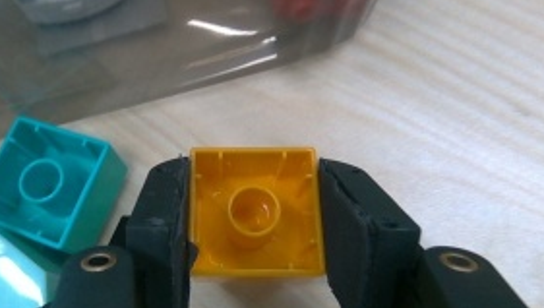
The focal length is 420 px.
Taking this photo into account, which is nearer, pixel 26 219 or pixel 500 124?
pixel 26 219

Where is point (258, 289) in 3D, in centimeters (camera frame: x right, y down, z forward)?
(-0.4, 3.9, 12.2)

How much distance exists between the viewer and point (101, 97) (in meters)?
0.141

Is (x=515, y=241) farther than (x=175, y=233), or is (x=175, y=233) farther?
(x=515, y=241)

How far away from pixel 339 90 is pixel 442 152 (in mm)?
38

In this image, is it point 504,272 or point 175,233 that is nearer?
point 175,233

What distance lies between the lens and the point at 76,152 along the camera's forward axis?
0.395ft

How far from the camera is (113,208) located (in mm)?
128

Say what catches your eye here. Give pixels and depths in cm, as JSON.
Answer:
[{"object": "orange block", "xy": [254, 212], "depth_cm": 9.2}]

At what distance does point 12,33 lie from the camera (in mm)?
151

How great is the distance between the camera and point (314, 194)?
3.75 inches

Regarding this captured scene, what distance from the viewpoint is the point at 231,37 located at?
15.6 cm

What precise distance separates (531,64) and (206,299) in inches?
5.24

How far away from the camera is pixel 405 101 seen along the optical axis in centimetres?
14.8

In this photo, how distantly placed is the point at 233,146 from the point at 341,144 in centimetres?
3.5

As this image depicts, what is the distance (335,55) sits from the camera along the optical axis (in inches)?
6.11

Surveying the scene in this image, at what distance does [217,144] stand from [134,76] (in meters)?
0.039

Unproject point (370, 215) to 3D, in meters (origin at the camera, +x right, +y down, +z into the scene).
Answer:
(0.017, 0.011, 0.076)
